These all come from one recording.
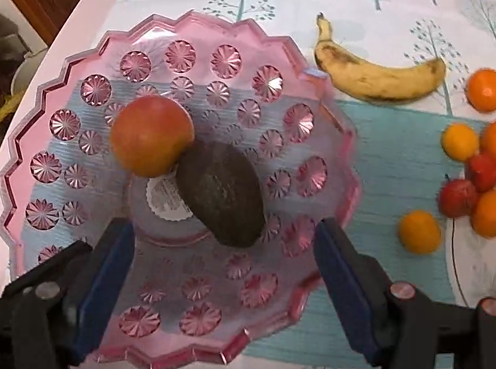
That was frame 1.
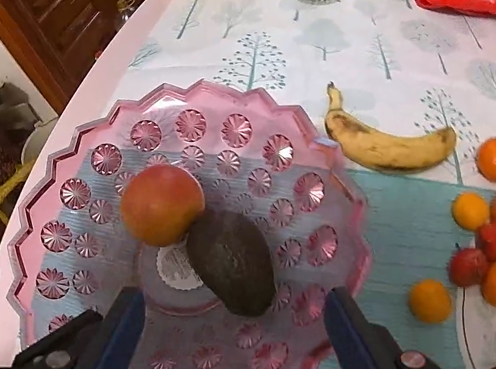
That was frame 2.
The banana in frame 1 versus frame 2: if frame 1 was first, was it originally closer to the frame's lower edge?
No
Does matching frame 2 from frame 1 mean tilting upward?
Yes
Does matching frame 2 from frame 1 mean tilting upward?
Yes
